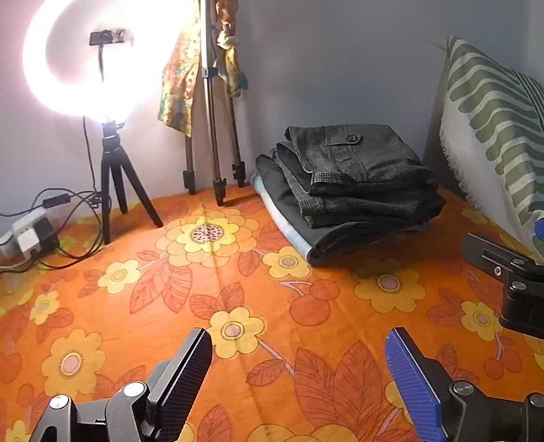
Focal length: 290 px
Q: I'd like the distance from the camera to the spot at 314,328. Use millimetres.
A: Approx. 286 millimetres
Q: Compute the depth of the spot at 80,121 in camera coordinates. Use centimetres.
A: Approx. 44 centimetres
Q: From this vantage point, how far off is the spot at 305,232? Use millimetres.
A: Approx. 362 millimetres
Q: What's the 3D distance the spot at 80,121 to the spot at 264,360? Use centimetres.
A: Approx. 53 centimetres
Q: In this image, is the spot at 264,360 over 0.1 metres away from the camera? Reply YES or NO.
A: YES
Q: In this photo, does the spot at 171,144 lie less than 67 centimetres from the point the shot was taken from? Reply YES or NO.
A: YES
